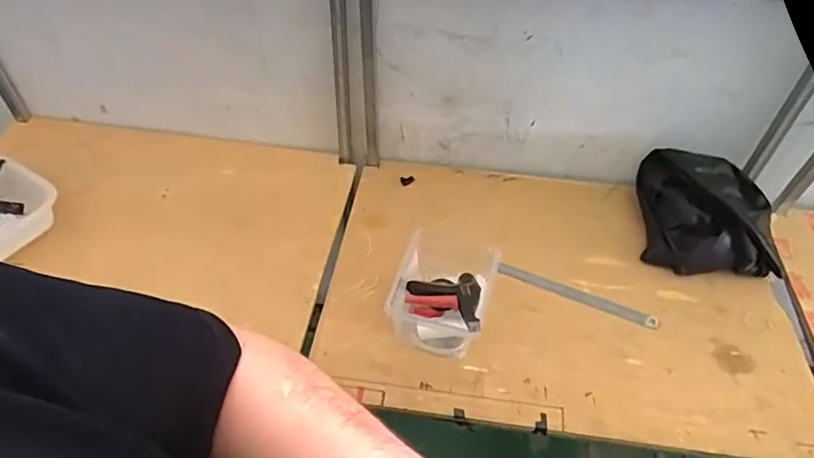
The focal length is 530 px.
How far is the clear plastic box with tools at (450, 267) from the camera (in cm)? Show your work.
Edge pixels: (454, 237), (423, 350)
Physical span ≈ 21.2 cm
Span in pixels = √((454 − 423)² + (350 − 237)²) = 117 px
Depth = focal length × physical span / span in pixels = 530 × 21.2 / 117 = 96.0 cm
